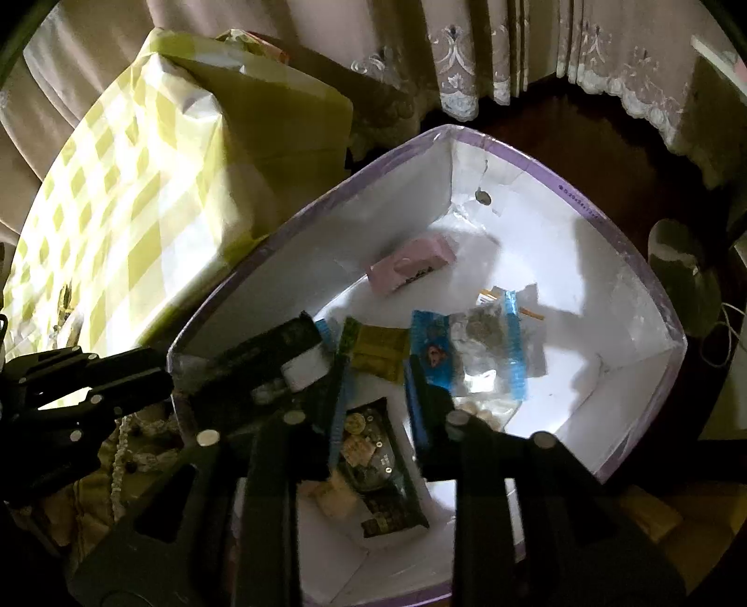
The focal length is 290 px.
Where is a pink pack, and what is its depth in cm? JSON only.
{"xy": [411, 263], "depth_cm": 27.2}
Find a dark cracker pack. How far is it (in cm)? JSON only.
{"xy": [373, 467], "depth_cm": 21.3}
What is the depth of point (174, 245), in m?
0.190
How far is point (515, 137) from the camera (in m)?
0.944
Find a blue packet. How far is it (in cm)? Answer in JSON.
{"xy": [431, 352], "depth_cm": 23.2}
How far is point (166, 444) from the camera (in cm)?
15.5
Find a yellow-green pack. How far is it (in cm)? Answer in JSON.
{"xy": [378, 352], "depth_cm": 24.4}
